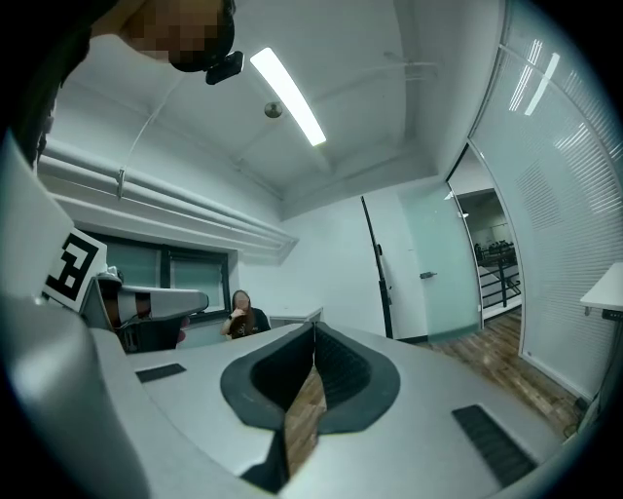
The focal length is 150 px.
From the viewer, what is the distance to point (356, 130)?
2080 millimetres

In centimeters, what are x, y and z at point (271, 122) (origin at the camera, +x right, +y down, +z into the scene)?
(-62.6, -190.6, 175.0)

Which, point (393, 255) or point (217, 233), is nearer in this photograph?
point (217, 233)

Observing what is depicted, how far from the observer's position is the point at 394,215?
214.1cm

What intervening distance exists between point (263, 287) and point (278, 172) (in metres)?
2.269

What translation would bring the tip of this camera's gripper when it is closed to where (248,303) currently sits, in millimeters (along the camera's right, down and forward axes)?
(-727, 561, 1442)

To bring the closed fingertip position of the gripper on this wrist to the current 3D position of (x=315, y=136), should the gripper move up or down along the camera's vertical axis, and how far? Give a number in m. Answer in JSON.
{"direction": "up", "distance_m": 1.434}

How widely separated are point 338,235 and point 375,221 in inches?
26.03

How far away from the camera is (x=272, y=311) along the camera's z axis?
2439mm

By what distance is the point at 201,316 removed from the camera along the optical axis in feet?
5.207

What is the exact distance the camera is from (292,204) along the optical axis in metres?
3.169

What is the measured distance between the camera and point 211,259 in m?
1.930

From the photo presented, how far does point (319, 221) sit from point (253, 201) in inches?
51.14

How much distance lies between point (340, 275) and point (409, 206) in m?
1.593

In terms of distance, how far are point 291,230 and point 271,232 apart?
705mm

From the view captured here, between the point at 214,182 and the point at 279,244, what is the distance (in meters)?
1.668

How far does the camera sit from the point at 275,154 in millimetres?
2334

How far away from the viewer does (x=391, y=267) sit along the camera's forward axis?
2060 mm

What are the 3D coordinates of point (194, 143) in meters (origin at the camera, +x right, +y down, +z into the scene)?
(-1.780, -1.590, 1.556)

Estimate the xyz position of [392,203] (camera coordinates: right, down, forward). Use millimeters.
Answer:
(1305, -763, 2179)

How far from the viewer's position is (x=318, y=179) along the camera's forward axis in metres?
2.957

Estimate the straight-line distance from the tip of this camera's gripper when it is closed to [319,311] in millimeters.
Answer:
2439

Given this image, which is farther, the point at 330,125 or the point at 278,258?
the point at 278,258

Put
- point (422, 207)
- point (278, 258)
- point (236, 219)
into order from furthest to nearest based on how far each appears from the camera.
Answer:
point (278, 258) > point (422, 207) > point (236, 219)

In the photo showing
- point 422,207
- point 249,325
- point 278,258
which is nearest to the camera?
point 249,325

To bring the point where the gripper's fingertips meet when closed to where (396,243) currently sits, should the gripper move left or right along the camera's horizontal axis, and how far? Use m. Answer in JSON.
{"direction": "right", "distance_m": 1.288}

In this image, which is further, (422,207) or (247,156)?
(247,156)
